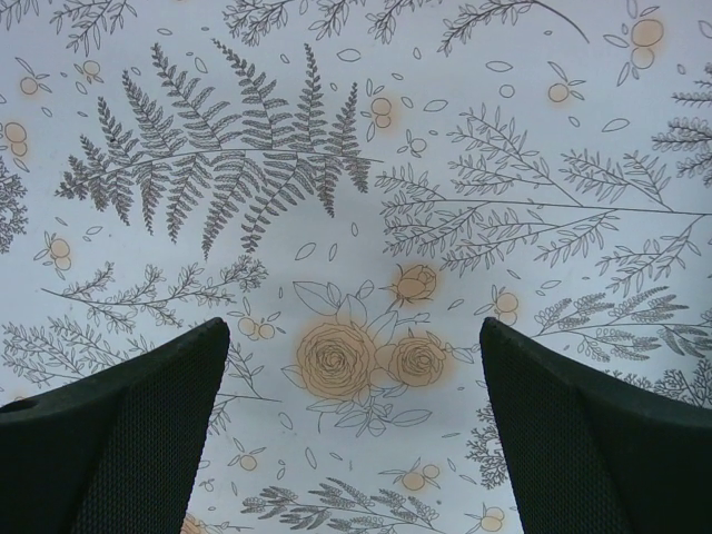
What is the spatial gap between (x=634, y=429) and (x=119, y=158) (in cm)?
23.0

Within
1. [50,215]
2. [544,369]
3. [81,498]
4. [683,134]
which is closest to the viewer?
[81,498]

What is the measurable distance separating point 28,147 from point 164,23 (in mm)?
93

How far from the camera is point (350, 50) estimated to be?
19.6 cm

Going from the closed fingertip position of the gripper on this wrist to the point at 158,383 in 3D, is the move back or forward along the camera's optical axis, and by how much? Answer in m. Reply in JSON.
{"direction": "back", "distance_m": 0.051}

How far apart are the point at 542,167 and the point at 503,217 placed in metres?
0.028

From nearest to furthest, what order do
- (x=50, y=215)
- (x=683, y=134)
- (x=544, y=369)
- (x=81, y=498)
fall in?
(x=81, y=498) < (x=544, y=369) < (x=683, y=134) < (x=50, y=215)

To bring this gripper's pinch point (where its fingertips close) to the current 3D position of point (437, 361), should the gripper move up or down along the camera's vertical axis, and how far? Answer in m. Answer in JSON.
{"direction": "down", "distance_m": 0.025}

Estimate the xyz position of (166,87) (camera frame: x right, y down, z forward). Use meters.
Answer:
(-0.090, -0.087, 0.205)

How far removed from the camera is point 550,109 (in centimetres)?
19.3

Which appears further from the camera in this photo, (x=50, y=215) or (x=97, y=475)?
(x=50, y=215)

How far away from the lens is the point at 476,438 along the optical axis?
222mm

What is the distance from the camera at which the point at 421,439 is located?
22.5cm

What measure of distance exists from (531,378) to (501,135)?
0.129 metres

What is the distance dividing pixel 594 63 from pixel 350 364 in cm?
17.7

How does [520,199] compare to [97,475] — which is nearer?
[97,475]

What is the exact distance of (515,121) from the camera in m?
0.195

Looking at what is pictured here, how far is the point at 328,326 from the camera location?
21.9 cm

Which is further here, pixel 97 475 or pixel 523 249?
pixel 523 249

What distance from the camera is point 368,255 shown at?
211mm

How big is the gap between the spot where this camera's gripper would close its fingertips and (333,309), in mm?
68

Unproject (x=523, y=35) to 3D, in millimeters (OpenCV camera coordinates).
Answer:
(73, -103, 189)

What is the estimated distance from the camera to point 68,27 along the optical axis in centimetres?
20.4

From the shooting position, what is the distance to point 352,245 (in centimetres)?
21.1

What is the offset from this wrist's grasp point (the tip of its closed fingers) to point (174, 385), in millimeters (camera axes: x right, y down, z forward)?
(-43, 9, -43)

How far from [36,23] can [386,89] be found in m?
0.169

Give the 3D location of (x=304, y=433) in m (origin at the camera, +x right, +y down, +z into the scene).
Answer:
(-0.027, 0.085, 0.230)
